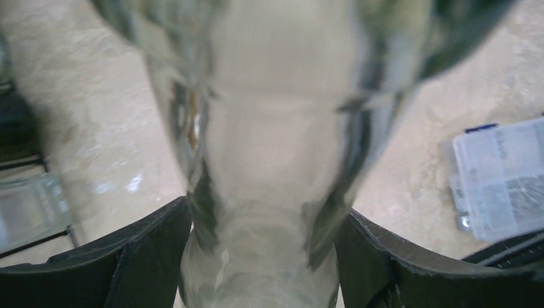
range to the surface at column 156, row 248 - 3.9 inches
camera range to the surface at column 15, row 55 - 12.9 inches
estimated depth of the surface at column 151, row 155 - 13.4 inches
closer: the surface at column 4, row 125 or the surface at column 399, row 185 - the surface at column 4, row 125
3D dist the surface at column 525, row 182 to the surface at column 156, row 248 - 18.4 inches
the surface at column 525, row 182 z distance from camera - 14.6 inches
